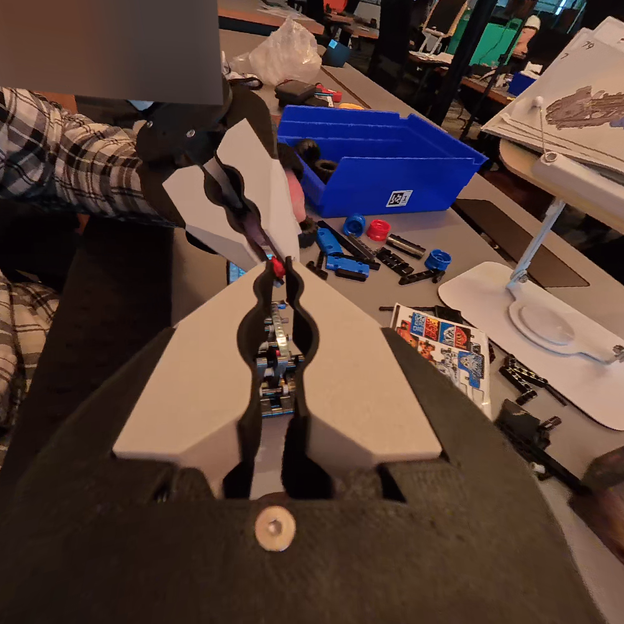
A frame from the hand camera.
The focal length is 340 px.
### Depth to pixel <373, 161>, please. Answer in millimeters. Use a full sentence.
The camera sees pixel <373, 161> at a depth of 472 millimeters.

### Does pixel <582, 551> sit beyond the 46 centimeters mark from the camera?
Nope.

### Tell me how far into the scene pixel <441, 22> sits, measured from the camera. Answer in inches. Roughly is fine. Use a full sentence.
The z-distance from the camera to pixel <441, 22> is 103 inches.

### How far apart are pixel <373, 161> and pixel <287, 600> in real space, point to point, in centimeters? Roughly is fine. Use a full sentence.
The real-world distance between pixel <373, 161> and pixel <287, 600> is approximately 50 centimeters.

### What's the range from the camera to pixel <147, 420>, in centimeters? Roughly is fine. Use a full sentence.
Along the camera's viewing axis, pixel <147, 420> is 7 centimeters out.

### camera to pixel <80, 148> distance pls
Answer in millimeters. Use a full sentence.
The estimated depth of pixel <80, 148> from the camera is 338 millimeters.

